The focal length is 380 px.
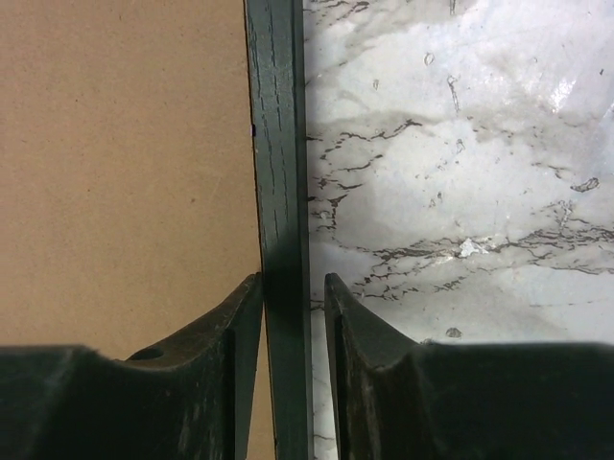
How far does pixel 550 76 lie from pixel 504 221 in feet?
0.163

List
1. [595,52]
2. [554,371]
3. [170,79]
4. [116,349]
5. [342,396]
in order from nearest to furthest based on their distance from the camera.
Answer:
[554,371]
[342,396]
[595,52]
[170,79]
[116,349]

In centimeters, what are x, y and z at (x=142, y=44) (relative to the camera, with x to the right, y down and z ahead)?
(-6.1, -6.9, 13.6)

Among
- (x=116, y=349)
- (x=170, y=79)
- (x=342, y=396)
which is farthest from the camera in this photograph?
(x=116, y=349)

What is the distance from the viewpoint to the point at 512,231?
13.6cm

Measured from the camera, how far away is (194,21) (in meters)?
0.130

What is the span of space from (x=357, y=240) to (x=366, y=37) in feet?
0.237

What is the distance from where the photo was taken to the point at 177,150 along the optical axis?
5.83 inches

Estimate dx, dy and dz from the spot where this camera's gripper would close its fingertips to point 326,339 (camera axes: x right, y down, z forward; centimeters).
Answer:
(1.3, 2.8, 1.7)

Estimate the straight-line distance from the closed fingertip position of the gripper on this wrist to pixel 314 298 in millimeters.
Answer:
16

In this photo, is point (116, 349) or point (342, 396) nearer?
point (342, 396)

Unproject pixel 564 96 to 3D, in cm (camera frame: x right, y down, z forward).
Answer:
(8.2, -4.4, 12.0)

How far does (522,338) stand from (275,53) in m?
0.143

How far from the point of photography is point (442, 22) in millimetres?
119

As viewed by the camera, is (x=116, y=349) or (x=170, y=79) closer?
(x=170, y=79)

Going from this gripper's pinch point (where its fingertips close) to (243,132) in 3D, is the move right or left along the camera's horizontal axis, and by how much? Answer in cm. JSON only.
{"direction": "left", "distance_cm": 1.9}

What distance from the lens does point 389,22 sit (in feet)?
0.400

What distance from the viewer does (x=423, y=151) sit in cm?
13.3

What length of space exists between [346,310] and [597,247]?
0.099 m

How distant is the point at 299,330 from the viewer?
5.98 inches

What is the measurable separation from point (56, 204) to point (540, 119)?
19.6 centimetres

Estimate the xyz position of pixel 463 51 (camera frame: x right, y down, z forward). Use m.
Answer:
(0.050, -0.059, 0.121)

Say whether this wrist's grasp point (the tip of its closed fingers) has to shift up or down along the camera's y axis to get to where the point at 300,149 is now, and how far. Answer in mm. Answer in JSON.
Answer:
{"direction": "up", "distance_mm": 49}

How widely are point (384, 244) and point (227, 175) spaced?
6.7cm

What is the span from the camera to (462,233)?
0.460 ft

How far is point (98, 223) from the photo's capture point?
0.544 ft
